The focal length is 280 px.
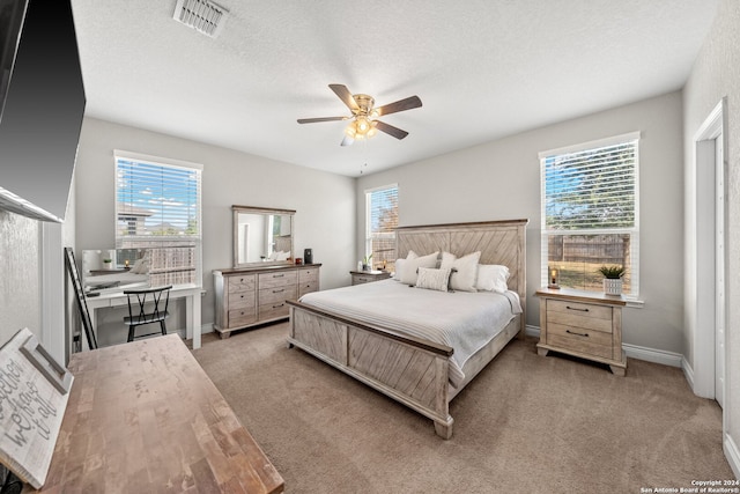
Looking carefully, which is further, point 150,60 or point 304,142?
point 304,142

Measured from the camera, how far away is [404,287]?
3.78 meters

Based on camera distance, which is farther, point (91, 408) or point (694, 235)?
point (694, 235)

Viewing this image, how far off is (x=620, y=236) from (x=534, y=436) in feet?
8.39

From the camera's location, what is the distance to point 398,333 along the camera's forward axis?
224cm

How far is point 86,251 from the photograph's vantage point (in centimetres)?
314

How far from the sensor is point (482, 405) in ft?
7.30

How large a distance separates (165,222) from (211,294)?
1171 millimetres

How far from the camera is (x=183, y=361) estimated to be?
145 cm

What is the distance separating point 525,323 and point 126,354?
4.00m

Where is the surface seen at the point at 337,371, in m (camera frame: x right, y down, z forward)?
(-0.33, 1.26, 2.80)

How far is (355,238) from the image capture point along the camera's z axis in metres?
6.24

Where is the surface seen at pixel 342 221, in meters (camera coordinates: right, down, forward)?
(-0.58, -0.55, 5.96)

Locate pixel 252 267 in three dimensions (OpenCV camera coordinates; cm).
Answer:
(-193, 34, 457)

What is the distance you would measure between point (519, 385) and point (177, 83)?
13.6ft

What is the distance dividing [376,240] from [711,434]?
15.7 ft

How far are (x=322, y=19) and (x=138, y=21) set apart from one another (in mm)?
1228

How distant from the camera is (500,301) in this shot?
3.02 m

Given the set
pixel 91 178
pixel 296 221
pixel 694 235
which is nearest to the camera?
pixel 694 235

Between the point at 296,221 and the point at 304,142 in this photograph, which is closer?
the point at 304,142

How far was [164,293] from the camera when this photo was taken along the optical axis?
352 centimetres

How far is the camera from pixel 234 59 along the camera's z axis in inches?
87.9

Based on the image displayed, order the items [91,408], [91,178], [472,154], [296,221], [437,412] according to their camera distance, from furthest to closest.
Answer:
1. [296,221]
2. [472,154]
3. [91,178]
4. [437,412]
5. [91,408]
